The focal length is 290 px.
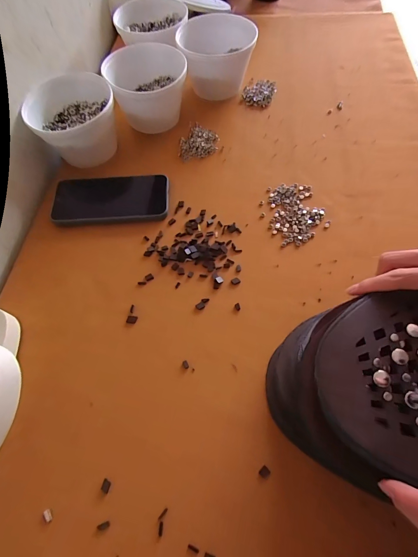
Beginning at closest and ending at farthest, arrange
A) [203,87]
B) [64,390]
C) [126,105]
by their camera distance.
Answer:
[64,390], [126,105], [203,87]

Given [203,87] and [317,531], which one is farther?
[203,87]

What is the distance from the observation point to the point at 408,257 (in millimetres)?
252

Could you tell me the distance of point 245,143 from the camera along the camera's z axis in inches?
18.13

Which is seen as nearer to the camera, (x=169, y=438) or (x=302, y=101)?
(x=169, y=438)

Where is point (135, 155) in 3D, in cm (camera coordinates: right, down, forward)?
(-11.8, -19.8, 46.0)

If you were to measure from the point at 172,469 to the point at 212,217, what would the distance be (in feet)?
0.973

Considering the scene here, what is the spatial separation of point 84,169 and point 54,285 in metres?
0.189

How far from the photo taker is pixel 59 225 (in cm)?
40.1

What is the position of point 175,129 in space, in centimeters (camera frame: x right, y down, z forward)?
(-5.5, -24.8, 47.9)

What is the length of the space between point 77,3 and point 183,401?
693mm

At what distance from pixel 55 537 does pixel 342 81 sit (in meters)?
0.739

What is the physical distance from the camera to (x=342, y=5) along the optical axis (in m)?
0.667

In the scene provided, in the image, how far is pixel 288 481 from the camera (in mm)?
264

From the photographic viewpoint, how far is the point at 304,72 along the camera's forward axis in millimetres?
524

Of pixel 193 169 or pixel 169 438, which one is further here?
pixel 193 169

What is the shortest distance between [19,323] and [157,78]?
441 millimetres

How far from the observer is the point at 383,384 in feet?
0.724

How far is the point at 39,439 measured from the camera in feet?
0.945

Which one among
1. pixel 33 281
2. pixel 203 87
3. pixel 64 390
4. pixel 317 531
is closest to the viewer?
pixel 317 531

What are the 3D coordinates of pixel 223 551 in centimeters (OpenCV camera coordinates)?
(1.2, 23.2, 24.4)

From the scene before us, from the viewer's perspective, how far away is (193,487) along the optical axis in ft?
0.865

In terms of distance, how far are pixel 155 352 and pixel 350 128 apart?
0.455m
